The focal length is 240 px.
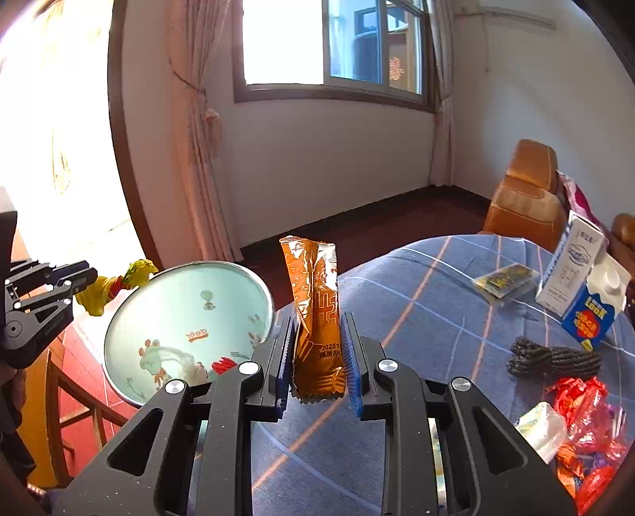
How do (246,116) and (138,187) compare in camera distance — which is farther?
(246,116)

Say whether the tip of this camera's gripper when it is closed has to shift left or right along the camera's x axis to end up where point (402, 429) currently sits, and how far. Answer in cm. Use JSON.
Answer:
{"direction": "right", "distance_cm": 2.1}

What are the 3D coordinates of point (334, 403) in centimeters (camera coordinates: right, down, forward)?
(1.4, 10.1, 15.2)

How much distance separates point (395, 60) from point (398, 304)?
2.071 meters

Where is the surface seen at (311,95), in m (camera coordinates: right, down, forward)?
(-0.012, -0.876, 1.084)

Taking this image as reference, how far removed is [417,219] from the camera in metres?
1.795

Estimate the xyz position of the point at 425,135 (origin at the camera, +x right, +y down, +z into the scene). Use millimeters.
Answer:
(994, -1114, 1823)

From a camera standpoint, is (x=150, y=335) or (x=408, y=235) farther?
(x=408, y=235)

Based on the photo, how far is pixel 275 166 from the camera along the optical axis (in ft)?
3.855

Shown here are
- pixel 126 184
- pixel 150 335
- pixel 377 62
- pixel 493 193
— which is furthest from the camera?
pixel 493 193

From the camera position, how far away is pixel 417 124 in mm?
1694

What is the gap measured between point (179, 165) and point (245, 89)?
1.480ft

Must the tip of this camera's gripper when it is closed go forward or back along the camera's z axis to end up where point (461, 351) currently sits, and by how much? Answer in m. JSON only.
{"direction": "forward", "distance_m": 0.056}

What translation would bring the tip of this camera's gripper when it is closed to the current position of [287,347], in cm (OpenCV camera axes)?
(-1.1, -0.3, -3.9)

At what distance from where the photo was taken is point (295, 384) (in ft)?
0.317

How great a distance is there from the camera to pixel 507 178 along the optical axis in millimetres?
836

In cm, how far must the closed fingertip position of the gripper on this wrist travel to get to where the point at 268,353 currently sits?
4.7

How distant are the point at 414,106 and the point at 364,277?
197.8cm

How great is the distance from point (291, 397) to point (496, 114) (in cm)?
260.8

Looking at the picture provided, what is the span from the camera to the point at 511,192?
76.2 cm

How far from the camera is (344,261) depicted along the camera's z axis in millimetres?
1353

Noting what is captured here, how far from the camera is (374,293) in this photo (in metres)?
0.248

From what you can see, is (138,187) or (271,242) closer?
(138,187)

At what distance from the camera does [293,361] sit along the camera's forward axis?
0.098 meters

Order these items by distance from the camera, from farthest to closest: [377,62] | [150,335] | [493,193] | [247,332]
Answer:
1. [493,193]
2. [377,62]
3. [247,332]
4. [150,335]

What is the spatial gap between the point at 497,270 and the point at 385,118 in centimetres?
159.2

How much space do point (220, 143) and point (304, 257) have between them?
0.906 m
